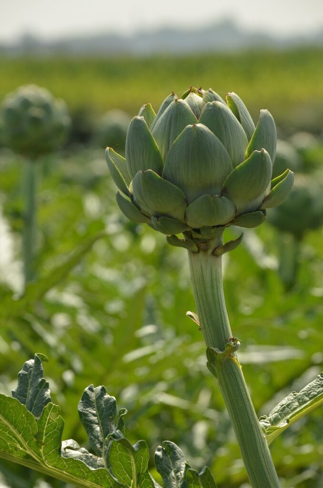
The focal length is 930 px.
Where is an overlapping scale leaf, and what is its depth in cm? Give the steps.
Position in the image: (197, 163)
Endpoints: (196, 124), (197, 197)
Span in the image = sqrt((197 - 196)^2 + (197 - 124)^2) = 73 px
Actual span: about 4.1 cm
Distance from the camera = focal length * actual span / span in the image = 930 * 4.1 / 73 = 52.2 cm
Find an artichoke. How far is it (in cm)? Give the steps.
Position in the image: (198, 166)
Endpoints: (110, 170), (291, 172)
Span in the image = sqrt((291 - 110)^2 + (172 - 170)^2) = 181 px
Actual span: about 10.4 cm
Distance from the camera = focal length * actual span / span in the image = 930 * 10.4 / 181 = 53.4 cm
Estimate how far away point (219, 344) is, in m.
0.539
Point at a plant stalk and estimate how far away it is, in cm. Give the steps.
Position in the image: (29, 218)
Endpoints: (25, 285), (29, 160)
Span in the image = sqrt((29 - 25)^2 + (285 - 160)^2) = 125 px
Actual span: about 17.7 cm
Distance from the camera = focal length * actual span / span in the image = 930 * 17.7 / 125 = 131.7 cm
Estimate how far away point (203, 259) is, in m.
0.549
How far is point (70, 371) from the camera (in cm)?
98.9
